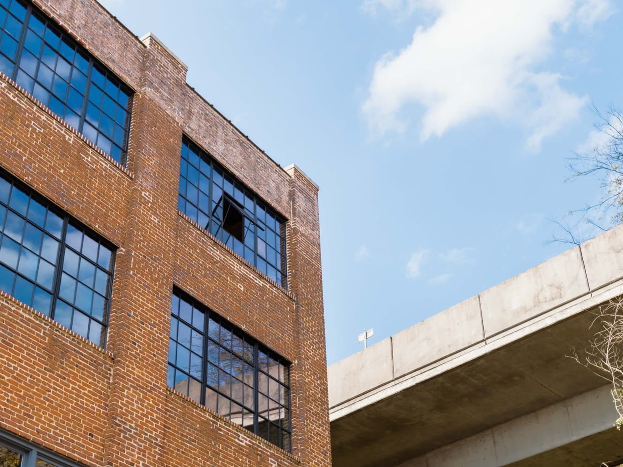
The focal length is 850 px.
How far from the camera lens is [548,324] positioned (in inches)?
719

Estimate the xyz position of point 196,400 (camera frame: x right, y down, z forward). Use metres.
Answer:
(-1.95, 2.85, 14.42)

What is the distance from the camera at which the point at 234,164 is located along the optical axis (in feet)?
60.3

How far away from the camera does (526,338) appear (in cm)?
1872

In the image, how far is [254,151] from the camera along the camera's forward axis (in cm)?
1934

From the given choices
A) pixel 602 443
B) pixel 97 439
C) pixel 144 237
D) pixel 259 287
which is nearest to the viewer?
pixel 97 439

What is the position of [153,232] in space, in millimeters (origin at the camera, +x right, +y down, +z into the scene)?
(-2782, -12, 14863)

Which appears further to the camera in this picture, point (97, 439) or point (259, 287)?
point (259, 287)

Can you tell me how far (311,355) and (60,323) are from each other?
6.82 metres

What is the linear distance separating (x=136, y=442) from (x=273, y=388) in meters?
4.48

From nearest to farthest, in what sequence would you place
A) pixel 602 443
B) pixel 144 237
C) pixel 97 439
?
1. pixel 97 439
2. pixel 144 237
3. pixel 602 443

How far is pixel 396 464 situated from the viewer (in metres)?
24.2

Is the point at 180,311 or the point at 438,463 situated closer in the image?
the point at 180,311

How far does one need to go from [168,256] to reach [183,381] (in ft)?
7.28

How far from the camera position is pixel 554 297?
1856cm

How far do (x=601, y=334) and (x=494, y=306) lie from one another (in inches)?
94.0

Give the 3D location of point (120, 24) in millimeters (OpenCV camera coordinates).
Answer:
(-3732, -4082, 16514)

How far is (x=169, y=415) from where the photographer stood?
537 inches

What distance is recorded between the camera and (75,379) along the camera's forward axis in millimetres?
12231

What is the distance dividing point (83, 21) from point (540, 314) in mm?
11215

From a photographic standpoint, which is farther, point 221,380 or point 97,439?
point 221,380

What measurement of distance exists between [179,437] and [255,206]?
654 cm

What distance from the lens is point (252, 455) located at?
49.5ft
